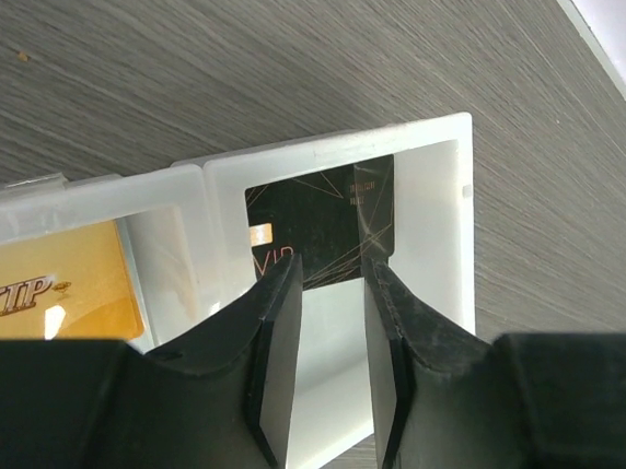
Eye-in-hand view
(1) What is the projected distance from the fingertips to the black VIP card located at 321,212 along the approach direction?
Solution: Roughly 0.052 m ahead of the tips.
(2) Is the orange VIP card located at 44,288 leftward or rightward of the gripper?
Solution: That's left.
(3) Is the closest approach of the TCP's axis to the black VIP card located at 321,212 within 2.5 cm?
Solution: no
